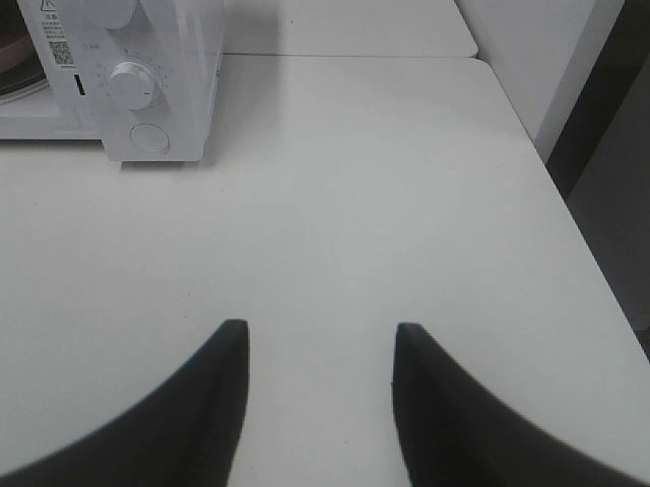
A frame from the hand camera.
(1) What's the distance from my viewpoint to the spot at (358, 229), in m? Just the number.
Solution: 0.476
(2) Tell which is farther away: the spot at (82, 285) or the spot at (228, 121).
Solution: spot at (228, 121)
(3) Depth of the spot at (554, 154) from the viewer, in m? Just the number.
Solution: 0.613
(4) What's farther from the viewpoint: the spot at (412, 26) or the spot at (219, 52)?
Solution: spot at (412, 26)
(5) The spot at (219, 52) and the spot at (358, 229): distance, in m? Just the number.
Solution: 0.316
